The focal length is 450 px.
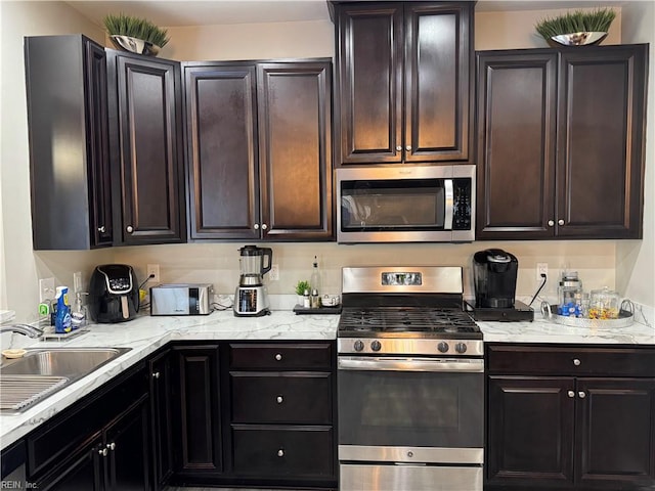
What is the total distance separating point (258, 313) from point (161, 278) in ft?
2.59

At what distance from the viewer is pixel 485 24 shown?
9.05 ft

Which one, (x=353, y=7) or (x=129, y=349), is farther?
(x=353, y=7)

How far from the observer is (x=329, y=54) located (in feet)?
9.36

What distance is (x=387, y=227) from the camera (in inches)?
98.1

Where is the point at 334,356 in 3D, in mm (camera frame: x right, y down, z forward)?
(35, 581, 2350)

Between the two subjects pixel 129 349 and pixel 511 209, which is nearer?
pixel 129 349

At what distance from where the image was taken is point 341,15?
8.11 ft

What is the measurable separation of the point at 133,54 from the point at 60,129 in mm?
577

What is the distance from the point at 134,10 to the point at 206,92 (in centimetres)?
68

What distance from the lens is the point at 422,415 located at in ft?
7.39

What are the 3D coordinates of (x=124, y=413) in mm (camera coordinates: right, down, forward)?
(-870, 721, 1923)

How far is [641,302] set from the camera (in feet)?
8.13

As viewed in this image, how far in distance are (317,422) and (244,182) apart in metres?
1.39

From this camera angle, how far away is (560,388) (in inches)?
87.9

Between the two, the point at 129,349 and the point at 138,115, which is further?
the point at 138,115

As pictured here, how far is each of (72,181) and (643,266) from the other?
9.94 ft

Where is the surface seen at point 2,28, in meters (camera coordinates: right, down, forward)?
(-1.51, -1.01, 2.08)

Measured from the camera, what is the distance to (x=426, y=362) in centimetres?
223

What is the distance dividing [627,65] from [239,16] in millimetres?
2221

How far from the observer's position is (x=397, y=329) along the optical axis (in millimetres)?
2271
